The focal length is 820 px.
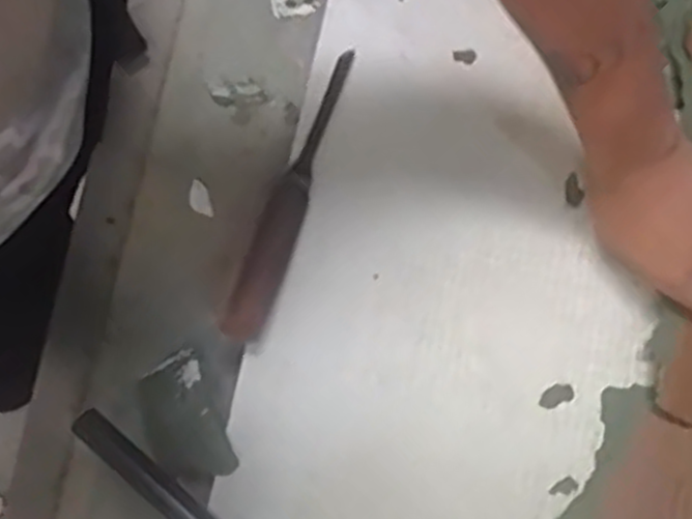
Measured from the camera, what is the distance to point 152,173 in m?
0.686

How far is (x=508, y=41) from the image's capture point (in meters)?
0.657

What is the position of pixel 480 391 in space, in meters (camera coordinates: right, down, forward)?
(0.097, 0.096, 0.588)

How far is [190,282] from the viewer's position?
2.169 ft

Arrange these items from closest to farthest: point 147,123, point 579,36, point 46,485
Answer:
point 579,36
point 46,485
point 147,123

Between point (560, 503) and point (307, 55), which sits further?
point (307, 55)

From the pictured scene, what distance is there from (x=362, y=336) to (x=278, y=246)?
89 millimetres

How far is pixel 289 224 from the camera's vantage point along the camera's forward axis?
593mm

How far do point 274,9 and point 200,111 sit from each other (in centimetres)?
11.3

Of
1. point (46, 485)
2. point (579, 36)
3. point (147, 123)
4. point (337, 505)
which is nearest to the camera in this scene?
point (579, 36)

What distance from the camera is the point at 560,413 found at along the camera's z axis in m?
0.585

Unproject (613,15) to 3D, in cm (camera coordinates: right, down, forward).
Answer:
(14.4, -13.1, 44.5)

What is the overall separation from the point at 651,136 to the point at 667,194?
1.60 inches

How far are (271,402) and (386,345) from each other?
0.304 ft

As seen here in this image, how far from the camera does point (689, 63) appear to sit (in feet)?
2.070

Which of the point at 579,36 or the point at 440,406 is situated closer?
the point at 579,36

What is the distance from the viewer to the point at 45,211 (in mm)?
687

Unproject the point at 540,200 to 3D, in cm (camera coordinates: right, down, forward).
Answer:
(14.8, -4.5, 62.5)

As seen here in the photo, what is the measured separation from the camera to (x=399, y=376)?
58.8cm

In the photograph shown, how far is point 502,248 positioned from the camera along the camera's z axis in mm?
615

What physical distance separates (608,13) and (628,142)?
0.093 metres

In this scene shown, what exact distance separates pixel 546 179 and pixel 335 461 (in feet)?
0.873

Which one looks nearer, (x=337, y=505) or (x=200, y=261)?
(x=337, y=505)
